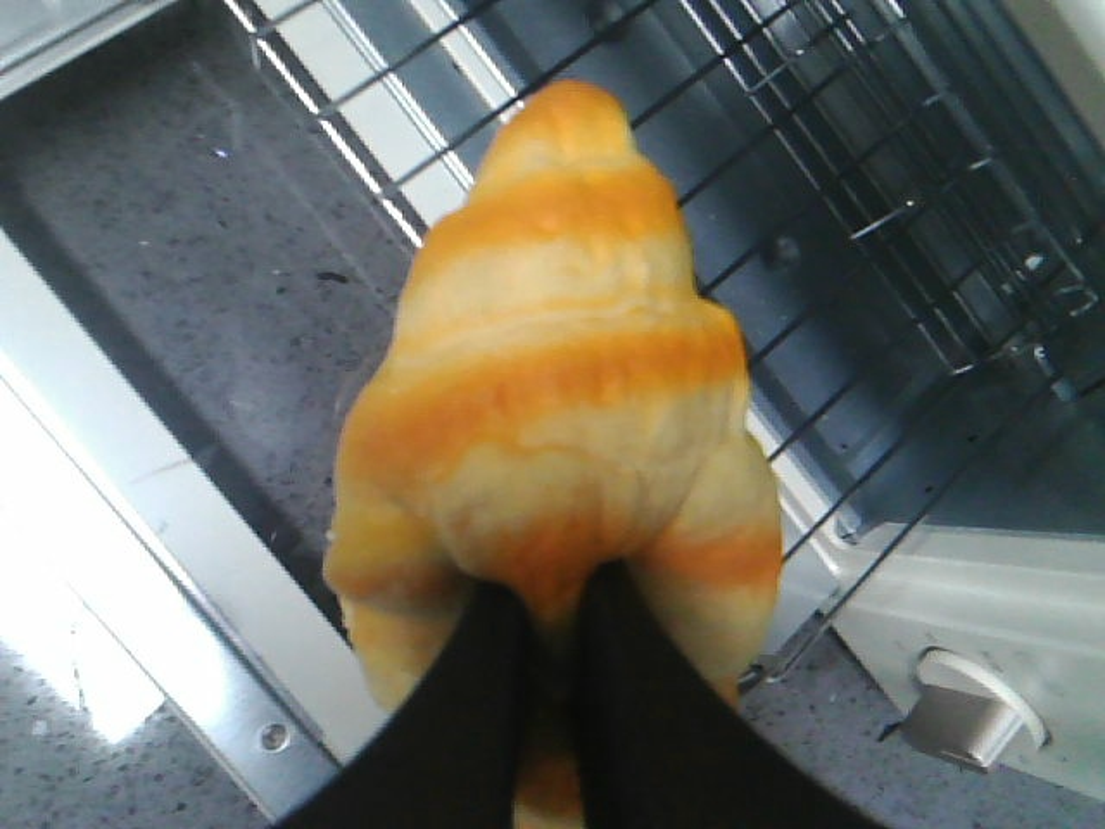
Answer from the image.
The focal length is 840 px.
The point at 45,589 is 0cm above the counter.
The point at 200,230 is 0cm above the counter.
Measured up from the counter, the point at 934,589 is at 8cm.
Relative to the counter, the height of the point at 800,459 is 5cm.
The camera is 27cm above the counter.
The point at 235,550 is 3cm above the counter.
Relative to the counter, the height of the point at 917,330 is 4cm.
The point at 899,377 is 4cm above the counter.
